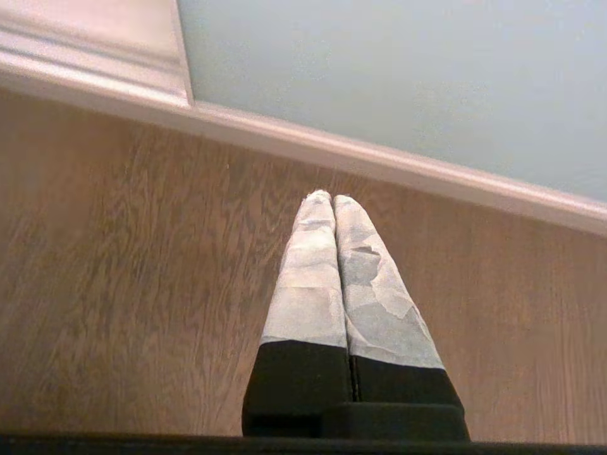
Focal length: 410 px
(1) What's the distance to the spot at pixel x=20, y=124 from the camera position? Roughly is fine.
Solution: Close to 29 in.
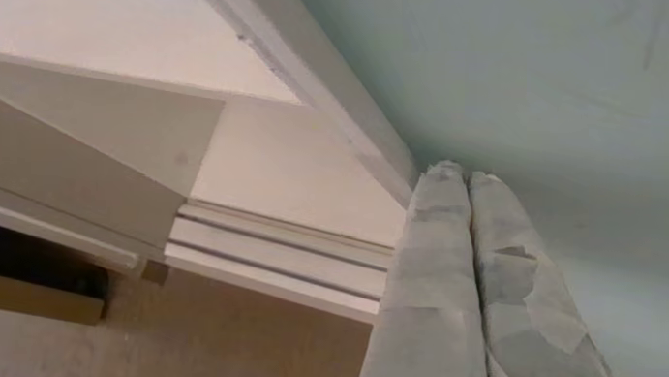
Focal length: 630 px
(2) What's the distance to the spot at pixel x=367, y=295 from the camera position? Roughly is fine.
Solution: Close to 34 in.
